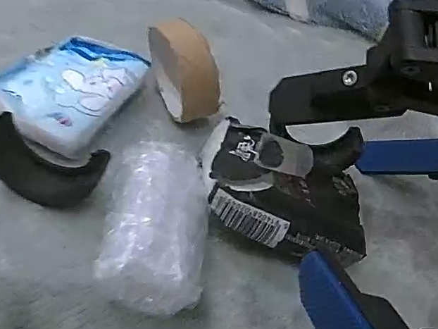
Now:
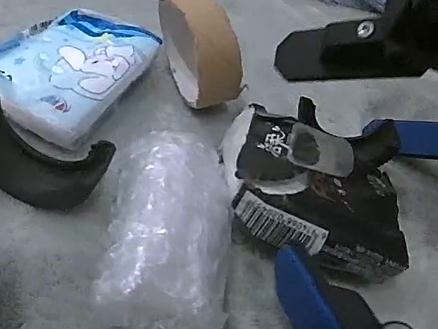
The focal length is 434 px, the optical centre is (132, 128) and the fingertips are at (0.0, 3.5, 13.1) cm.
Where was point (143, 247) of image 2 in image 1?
[133, 232]
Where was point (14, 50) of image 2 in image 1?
[22, 73]
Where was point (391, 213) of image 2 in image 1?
[352, 210]
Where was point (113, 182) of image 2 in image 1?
[109, 183]
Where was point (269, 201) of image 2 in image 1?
[238, 197]
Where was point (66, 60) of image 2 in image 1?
[68, 81]
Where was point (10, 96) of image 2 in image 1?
[21, 113]
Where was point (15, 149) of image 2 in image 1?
[26, 158]
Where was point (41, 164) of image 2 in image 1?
[49, 170]
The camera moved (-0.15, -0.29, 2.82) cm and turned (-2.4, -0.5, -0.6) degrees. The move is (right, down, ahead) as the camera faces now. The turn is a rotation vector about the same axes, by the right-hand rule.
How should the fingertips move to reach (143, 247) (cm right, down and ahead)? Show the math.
In image 1: (133, 232)
Lens distortion: small
Corrected for the turn = (133, 232) rotated by (2.4, 0.5, 0.6) degrees = (136, 213)
Disparity in y = 213 - 247 = -34 px
Pixels from centre = 213 - 128 = 85 px
Depth = (focal length * move down - pixels from centre * move ahead) / disparity = (434 * (-0.29) - 85 * 2.82) / (-34) = (-125.86 - 239.7) / (-34) = -365.56 / (-34) = 10.8 cm
Right of the camera = (x - centre x) * depth / focal length = (143 - 132) * 10.8 / 434 = 0.3 cm
Down from the camera = (y - centre y) * depth / focal length = (247 - 128) * 10.8 / 434 = 3.0 cm
Offset = (right, down, depth) - fingertips = (0.3, 3.0, 10.8) - (0.0, 3.5, 13.1) = (0.3, -0.5, -2.3) cm
Between the fingers? maybe
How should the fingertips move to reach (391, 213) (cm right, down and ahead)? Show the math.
In image 1: (352, 210)
Lens distortion: too large to triangulate
Estimated depth: about 13.5 cm
Right of the camera: about 9.4 cm
Down from the camera: about 3.1 cm
Offset = (right, down, depth) - fingertips = (9.4, 3.1, 13.5) - (0.0, 3.5, 13.1) = (9.4, -0.4, 0.4) cm
Between the fingers? no
